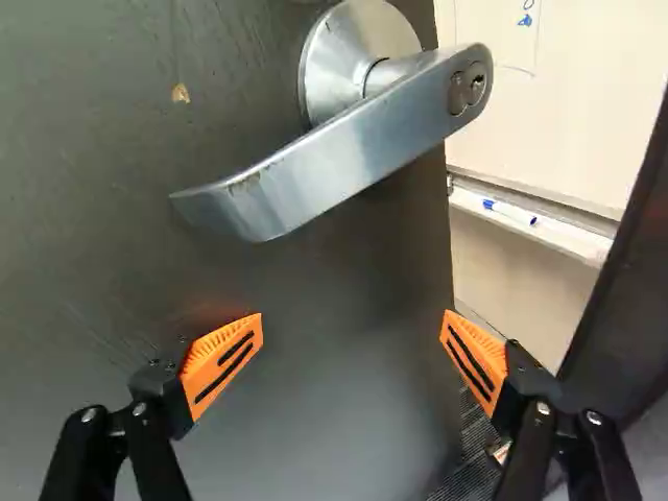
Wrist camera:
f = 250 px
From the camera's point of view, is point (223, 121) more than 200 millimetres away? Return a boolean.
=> False
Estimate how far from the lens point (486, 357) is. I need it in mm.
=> Approx. 128 millimetres
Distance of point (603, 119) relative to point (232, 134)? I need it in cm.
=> Approx. 53.9 centimetres
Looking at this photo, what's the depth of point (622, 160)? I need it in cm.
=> Approx. 37.3 centimetres
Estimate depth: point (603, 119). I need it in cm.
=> Approx. 36.9 centimetres
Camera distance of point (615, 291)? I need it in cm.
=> Approx. 15.2 centimetres
